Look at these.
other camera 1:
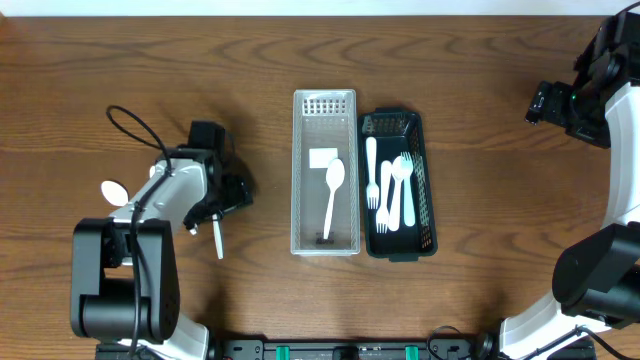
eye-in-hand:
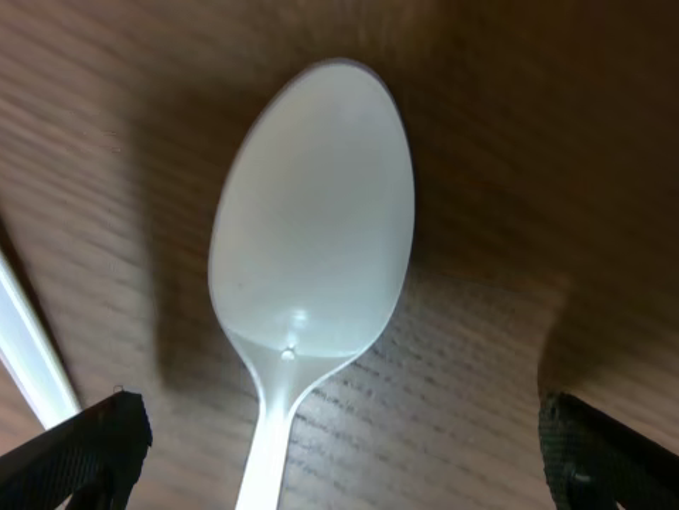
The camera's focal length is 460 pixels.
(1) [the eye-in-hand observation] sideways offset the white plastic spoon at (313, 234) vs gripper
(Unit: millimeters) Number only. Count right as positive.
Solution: -4
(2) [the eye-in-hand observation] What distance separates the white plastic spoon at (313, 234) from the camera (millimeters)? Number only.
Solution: 89
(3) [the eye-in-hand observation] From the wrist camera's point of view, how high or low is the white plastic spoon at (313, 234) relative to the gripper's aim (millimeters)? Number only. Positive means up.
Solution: 37
